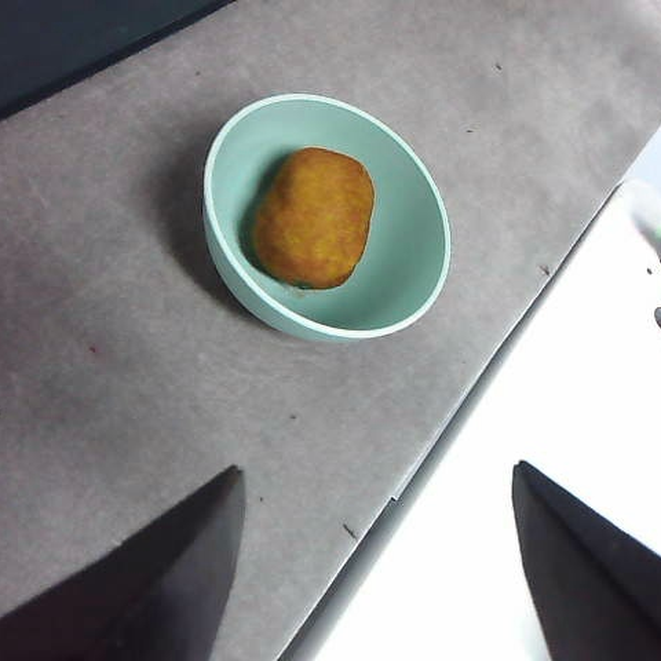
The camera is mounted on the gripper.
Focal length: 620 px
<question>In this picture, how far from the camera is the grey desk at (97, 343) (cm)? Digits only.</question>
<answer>26.8</answer>
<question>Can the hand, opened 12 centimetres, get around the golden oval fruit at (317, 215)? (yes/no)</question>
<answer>yes</answer>
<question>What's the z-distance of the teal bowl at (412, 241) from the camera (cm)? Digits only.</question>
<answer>32.2</answer>
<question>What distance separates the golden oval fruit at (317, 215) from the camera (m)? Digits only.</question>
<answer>0.286</answer>
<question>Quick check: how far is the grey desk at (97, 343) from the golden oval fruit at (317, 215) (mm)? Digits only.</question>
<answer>110</answer>
